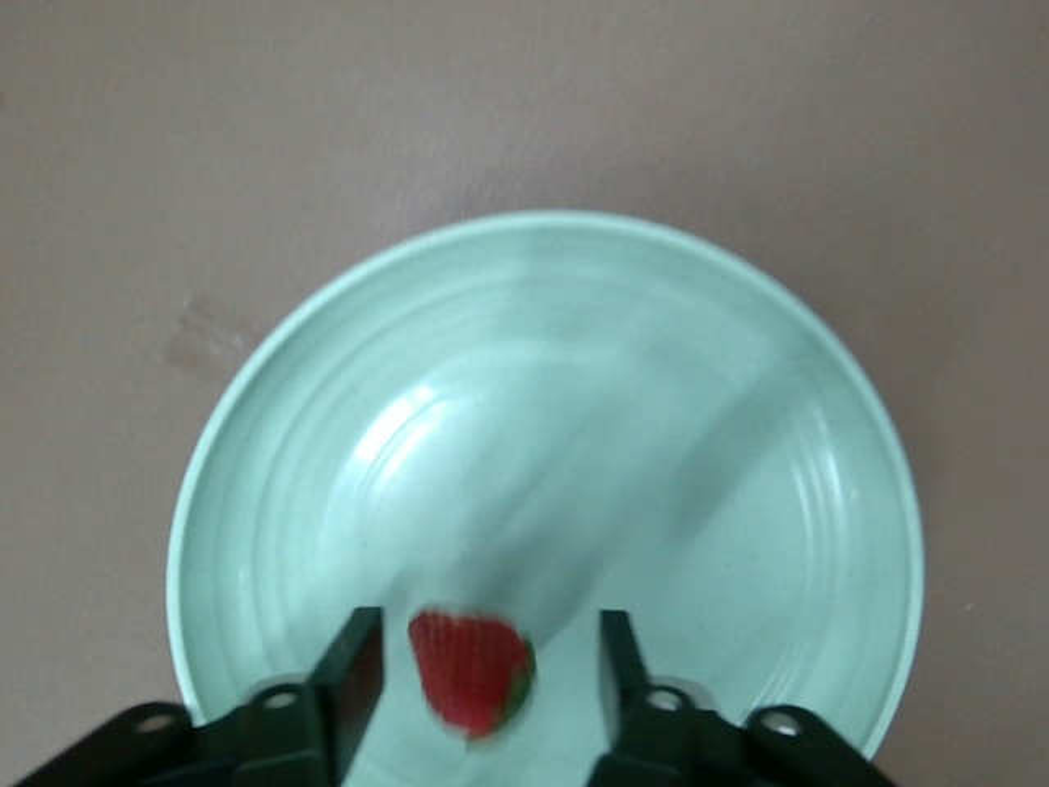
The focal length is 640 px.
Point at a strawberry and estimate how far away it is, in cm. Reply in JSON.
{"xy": [471, 673], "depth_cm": 15.7}
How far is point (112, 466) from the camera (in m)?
0.182
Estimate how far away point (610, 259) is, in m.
0.168
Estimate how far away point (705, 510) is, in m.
0.184
